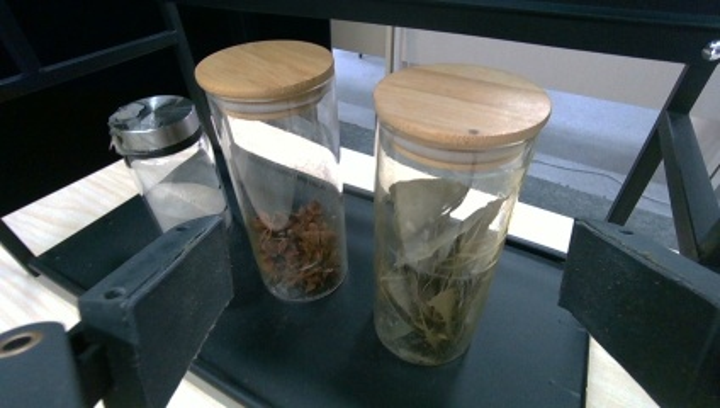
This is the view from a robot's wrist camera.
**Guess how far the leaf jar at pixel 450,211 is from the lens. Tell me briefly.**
In camera coordinates, the leaf jar at pixel 450,211 has a depth of 146 mm.

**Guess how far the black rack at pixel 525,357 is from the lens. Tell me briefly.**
In camera coordinates, the black rack at pixel 525,357 has a depth of 224 mm.

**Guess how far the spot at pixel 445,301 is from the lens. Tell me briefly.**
In camera coordinates, the spot at pixel 445,301 has a depth of 182 mm.

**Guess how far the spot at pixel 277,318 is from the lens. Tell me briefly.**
In camera coordinates, the spot at pixel 277,318 has a depth of 250 mm.

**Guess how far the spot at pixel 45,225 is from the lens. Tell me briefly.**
In camera coordinates, the spot at pixel 45,225 has a depth of 338 mm.

